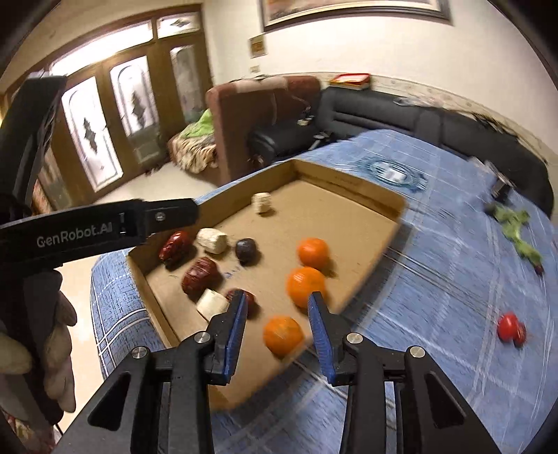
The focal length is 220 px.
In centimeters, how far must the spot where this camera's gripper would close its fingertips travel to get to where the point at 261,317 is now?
6.4

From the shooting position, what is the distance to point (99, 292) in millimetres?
203

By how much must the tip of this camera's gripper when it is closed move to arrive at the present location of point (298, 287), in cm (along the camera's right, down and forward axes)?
(1.8, 0.2, 4.5)

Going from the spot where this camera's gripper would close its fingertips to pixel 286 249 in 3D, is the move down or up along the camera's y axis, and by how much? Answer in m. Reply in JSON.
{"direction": "up", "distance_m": 0.026}

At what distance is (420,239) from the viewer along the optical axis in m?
0.237

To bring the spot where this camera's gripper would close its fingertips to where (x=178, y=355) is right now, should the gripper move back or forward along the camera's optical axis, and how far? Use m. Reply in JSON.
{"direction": "back", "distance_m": 0.066}

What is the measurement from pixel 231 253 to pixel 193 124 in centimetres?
261.6

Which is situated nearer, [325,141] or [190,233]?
[190,233]

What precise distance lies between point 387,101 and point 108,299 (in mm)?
1590

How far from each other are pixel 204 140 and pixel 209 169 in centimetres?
35.3

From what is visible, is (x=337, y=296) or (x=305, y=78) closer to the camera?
(x=337, y=296)

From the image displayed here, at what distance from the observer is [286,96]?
1375 millimetres

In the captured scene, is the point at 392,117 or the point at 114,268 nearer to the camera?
the point at 114,268

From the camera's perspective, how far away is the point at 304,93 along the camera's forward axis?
4.718ft

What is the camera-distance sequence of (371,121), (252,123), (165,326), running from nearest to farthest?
(165,326) < (371,121) < (252,123)

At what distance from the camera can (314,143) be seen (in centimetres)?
134.9

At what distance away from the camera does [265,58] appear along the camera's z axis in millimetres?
1776

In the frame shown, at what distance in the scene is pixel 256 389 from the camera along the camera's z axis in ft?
0.365

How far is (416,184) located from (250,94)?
134.3 centimetres

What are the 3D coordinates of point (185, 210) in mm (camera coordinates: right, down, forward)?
(-56, -19, 124)

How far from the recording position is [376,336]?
0.527ft

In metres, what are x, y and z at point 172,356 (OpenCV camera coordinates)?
(-0.040, 0.045, 0.068)

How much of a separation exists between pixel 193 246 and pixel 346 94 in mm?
1579

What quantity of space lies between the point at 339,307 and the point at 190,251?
0.187m

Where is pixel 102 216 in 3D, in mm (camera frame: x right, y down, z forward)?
(-73, -10, 68)

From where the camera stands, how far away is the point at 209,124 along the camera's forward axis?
205.8 cm

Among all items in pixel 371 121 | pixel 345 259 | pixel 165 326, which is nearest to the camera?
pixel 165 326
